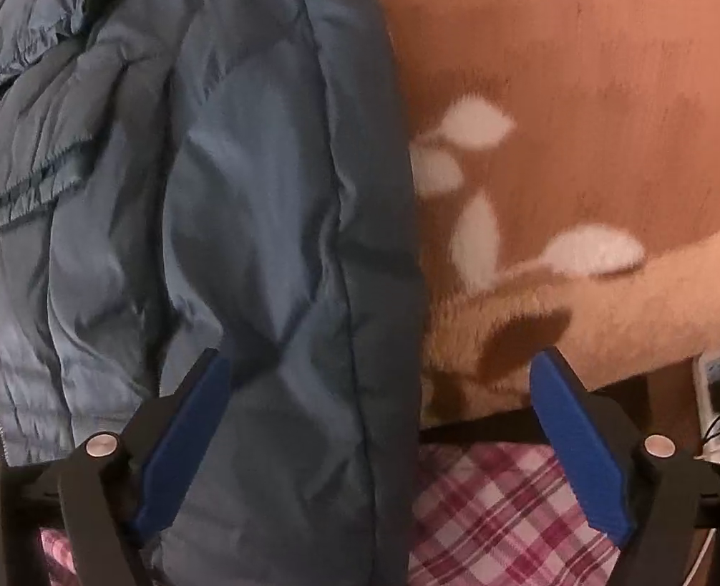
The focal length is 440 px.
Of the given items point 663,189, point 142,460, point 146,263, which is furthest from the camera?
point 146,263

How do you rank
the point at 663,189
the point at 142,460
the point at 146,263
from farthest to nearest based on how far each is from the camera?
1. the point at 146,263
2. the point at 663,189
3. the point at 142,460

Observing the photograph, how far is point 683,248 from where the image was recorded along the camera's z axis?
0.11 m

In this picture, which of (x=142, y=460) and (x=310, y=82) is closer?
(x=142, y=460)

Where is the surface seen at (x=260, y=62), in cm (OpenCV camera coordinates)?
(-3.5, -7.8, 13.5)

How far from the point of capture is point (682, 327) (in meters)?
0.11

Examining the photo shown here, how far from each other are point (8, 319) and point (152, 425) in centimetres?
16.4

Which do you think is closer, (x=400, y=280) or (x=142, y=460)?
(x=142, y=460)

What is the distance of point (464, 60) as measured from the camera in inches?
5.56

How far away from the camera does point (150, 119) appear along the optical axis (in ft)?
0.48

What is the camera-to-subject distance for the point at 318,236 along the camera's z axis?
12.3cm

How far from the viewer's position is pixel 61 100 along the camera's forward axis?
0.16 m

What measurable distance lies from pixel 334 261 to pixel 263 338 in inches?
1.29

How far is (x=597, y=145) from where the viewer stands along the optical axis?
124 mm

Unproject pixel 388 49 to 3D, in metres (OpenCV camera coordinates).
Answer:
(0.009, -0.078, 0.127)

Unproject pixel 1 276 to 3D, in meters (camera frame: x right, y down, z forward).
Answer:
(-0.189, -0.002, 0.177)

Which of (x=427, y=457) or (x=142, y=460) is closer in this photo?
(x=142, y=460)

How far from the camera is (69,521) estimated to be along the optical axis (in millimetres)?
53

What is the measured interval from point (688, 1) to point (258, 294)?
0.20 metres

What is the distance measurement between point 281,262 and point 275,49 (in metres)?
0.08

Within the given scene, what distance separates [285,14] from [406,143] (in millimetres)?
76

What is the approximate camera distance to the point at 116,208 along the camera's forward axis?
145 millimetres

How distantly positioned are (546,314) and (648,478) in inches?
2.77
